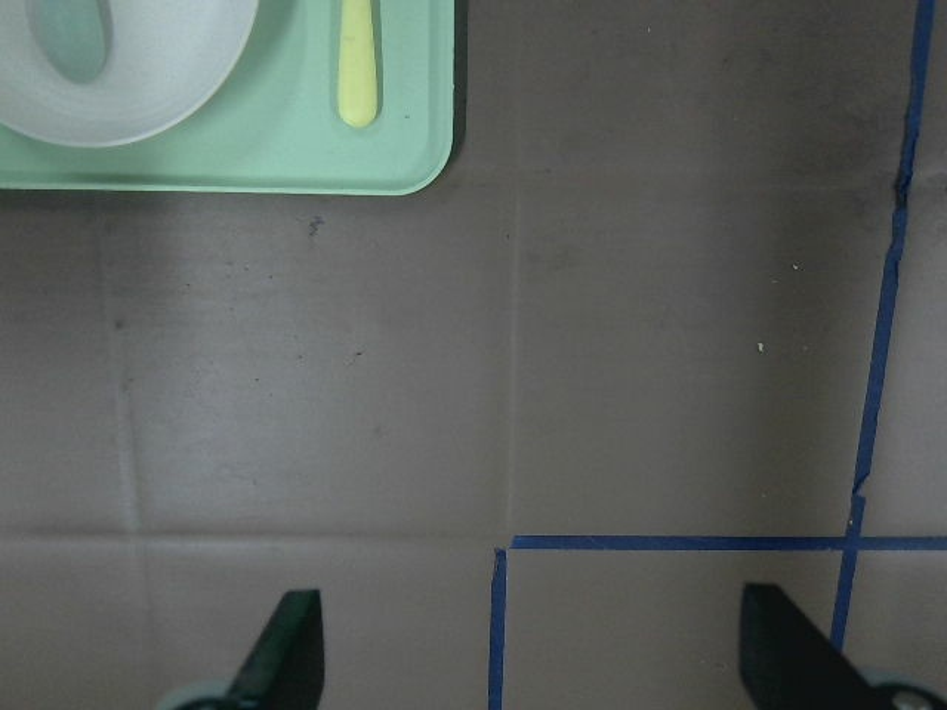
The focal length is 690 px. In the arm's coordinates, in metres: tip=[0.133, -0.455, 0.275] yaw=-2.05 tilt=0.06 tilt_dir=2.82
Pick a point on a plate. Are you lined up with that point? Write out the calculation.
Plate: pixel (175, 51)
Spot straight below the gripper: (494, 379)
Offset right in the picture ≈ -0.177 m
Offset up in the picture ≈ 0.197 m
Picture right, in the arm's axes = (cos(yaw), sin(yaw)) = (cos(-2.05), sin(-2.05)) = (-0.461, -0.887)
Picture up, in the arm's axes = (-sin(yaw), cos(yaw)) = (0.887, -0.461)
Move = offset right × picture right + offset up × picture up = -0.177 × (-0.461, -0.887) + 0.197 × (0.887, -0.461) = (0.256, 0.066) m
Target = tip + move = (0.133, -0.455) + (0.256, 0.066) = (0.389, -0.389) m
Length of the move = √(0.256² + 0.066²) = 0.264 m
Lined up (within 0.02 m)? 0.264 ≥ 0.02, so no
